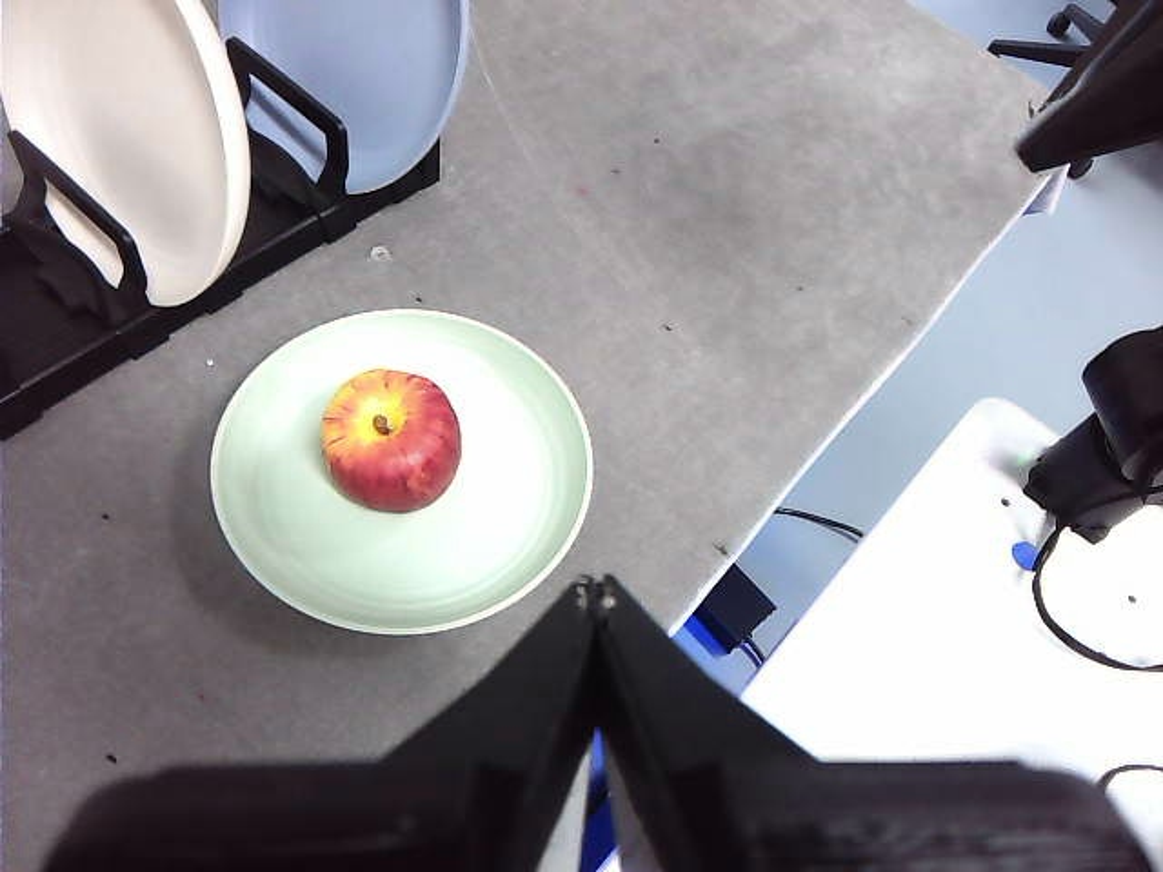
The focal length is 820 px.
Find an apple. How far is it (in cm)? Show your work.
Pixel: (389, 422)
Endpoints: (391, 371), (391, 511)
Size in pixels = 511 - 371 = 140 px
Physical size ≈ 7.1 cm
Depth = focal length × physical size / size in pixels = 820 × 7.1 / 140 = 41.6 cm
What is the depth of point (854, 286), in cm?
60.8
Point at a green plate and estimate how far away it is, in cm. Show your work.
Pixel: (446, 564)
Endpoints: (211, 472), (591, 472)
Size in pixels = 591 - 211 = 380 px
Physical size ≈ 19.9 cm
Depth = focal length × physical size / size in pixels = 820 × 19.9 / 380 = 42.9 cm
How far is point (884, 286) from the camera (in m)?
0.613
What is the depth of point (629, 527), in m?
0.475
